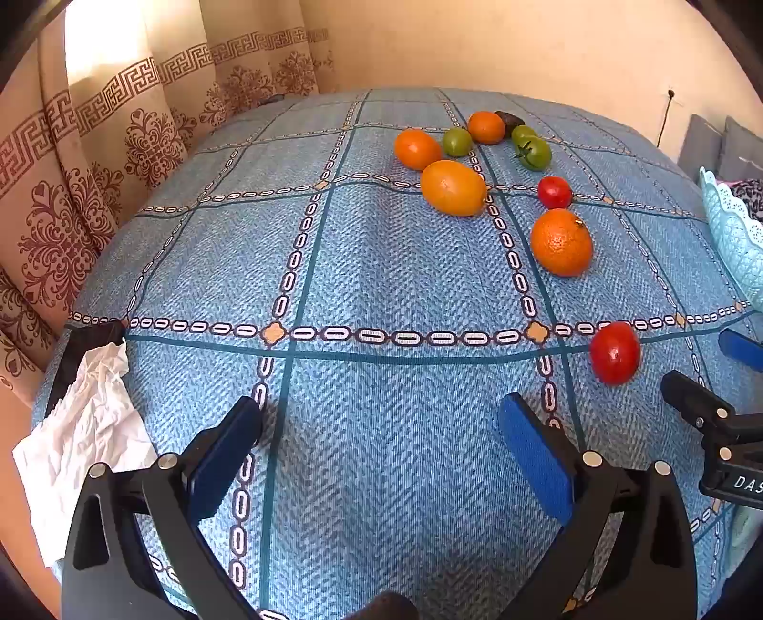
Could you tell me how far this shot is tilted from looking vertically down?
35 deg
